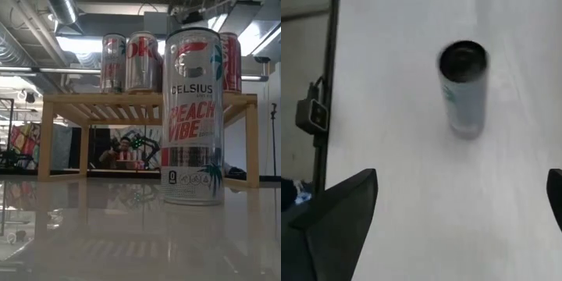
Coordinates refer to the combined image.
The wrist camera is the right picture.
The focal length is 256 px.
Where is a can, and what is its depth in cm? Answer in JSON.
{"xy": [463, 86], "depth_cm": 27.1}
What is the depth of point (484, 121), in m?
0.390
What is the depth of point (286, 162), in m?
1.410
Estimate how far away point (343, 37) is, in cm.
52.6
